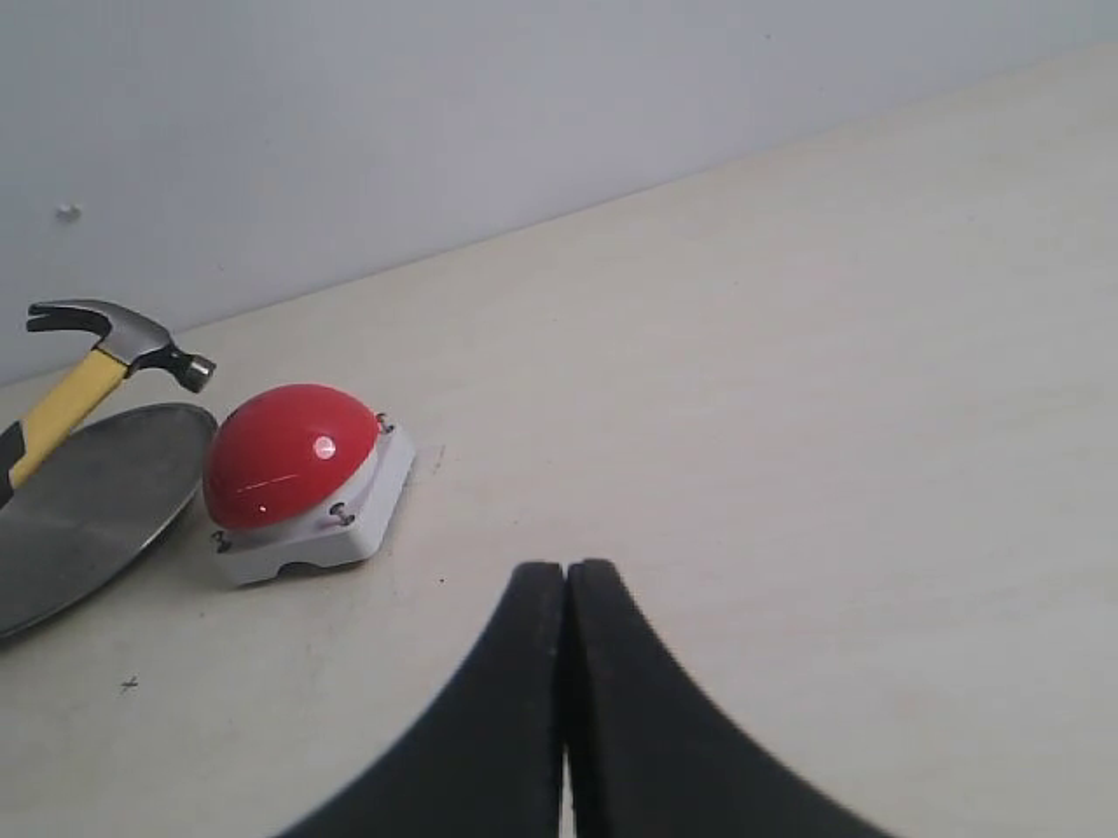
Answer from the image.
I'm wondering whether the red button at <297, 440> is less wide than 8.3 in.

Yes.

